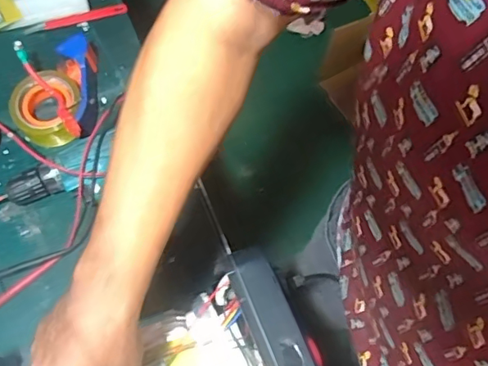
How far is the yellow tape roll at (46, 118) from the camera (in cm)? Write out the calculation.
Edge pixels: (45, 70), (44, 147)
Actual span ~ 11.0 cm
Apparent span = sqrt((45 - 44)**2 + (147 - 70)**2) = 77 px
Focal length ~ 530 px
Depth = focal length * actual span / apparent span = 530 * 11.0 / 77 = 75.7 cm
